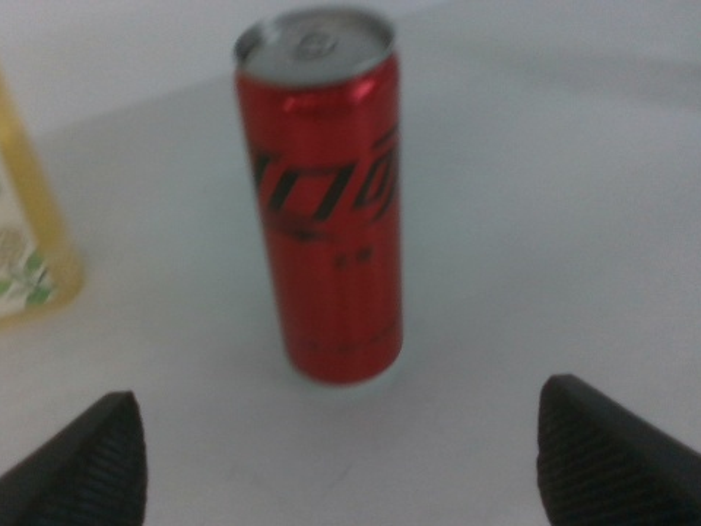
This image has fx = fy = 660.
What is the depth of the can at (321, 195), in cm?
24.2
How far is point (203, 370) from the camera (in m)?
0.31
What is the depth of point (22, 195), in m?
0.30
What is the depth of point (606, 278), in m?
0.33
